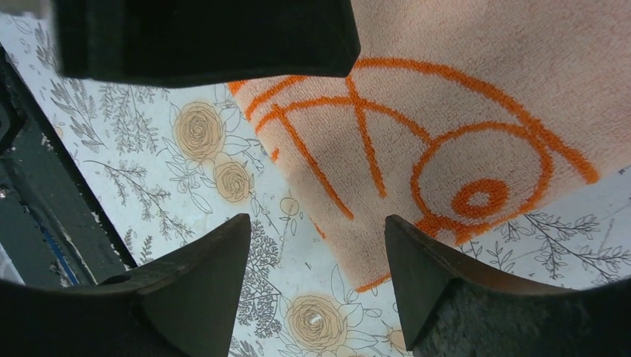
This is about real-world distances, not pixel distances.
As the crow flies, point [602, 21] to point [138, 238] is 300 millimeters.
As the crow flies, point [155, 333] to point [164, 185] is 185 millimeters.
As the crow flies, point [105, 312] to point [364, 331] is 174 millimeters.
